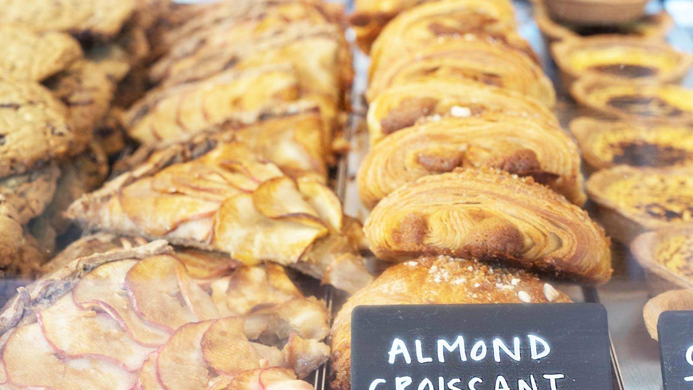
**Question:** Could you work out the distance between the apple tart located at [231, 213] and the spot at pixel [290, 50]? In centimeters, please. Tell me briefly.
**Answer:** Straight line: 20.4 centimetres.

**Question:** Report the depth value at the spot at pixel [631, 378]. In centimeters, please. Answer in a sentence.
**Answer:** It's about 46.6 centimetres away.

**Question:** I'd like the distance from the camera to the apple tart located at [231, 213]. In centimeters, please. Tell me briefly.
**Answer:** Somewhere near 52.6 centimetres.

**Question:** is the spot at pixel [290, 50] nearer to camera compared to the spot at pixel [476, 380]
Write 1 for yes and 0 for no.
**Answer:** 0

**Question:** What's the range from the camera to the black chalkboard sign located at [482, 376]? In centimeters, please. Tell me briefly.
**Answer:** Maybe 41.3 centimetres.

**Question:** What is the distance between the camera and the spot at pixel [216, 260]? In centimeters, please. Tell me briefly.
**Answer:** Depth: 52.8 centimetres.

